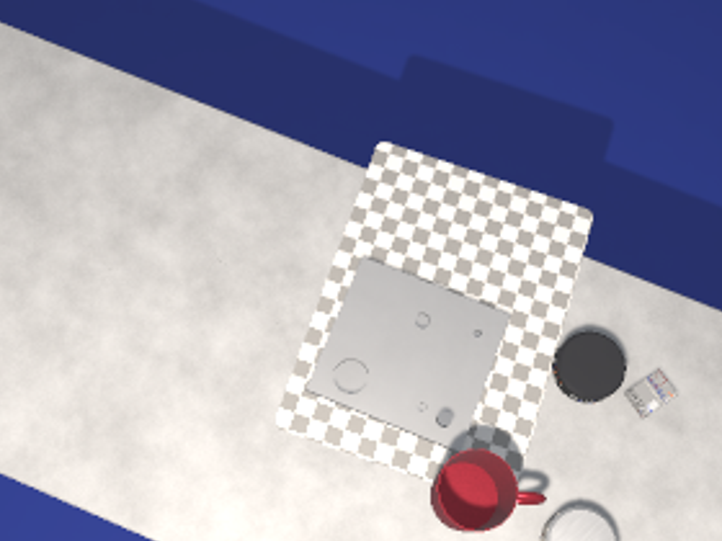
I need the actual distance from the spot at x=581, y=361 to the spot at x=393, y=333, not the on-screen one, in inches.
9in.
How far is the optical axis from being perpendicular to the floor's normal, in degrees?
72°.
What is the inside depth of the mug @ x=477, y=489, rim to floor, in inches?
4in.
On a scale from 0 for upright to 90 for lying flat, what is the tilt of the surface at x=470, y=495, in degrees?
90°.
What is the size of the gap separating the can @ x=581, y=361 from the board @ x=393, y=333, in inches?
3in.
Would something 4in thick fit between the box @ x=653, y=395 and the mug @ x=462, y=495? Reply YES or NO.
YES.
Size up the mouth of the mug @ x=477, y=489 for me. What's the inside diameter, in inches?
3in.
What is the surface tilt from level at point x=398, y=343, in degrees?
0°.
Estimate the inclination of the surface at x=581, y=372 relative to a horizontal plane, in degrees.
1°.
